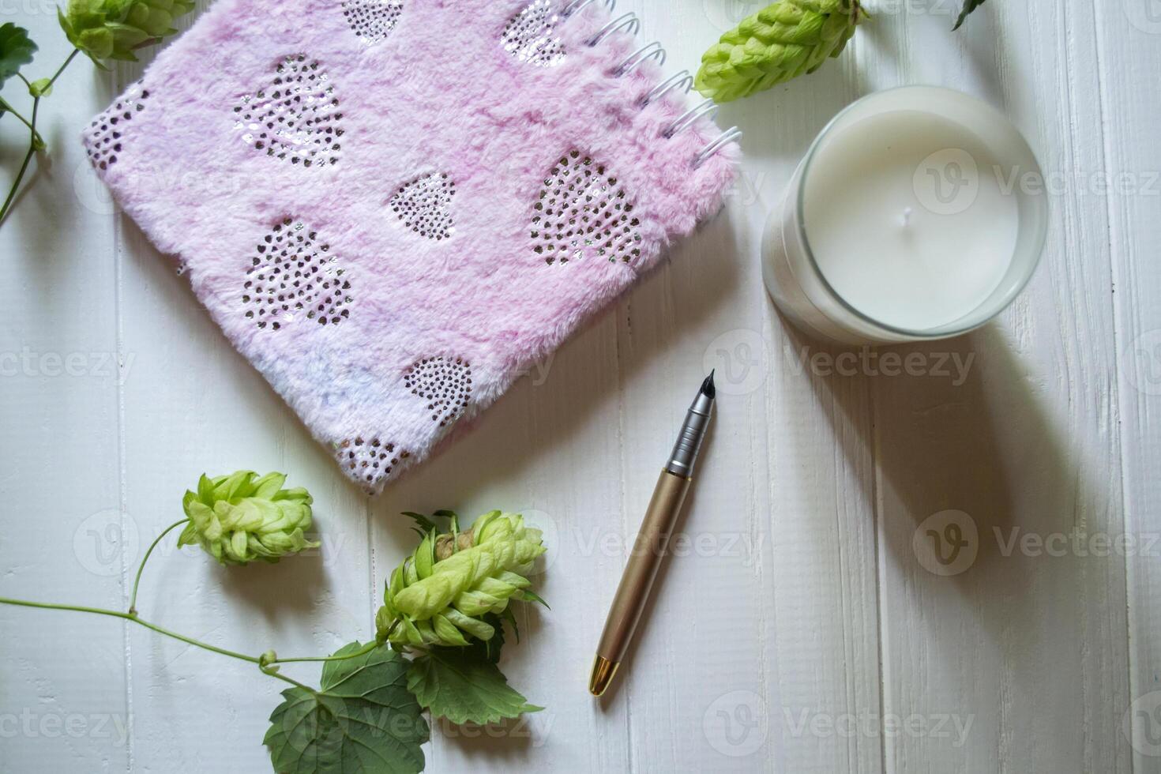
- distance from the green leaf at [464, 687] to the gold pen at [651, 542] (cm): 8.5
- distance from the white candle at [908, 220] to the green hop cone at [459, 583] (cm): 19.0
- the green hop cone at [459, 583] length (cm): 6.5
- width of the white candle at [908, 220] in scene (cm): 8.3
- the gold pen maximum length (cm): 12.5
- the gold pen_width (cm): 1.1
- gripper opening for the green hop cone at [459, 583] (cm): 4.1
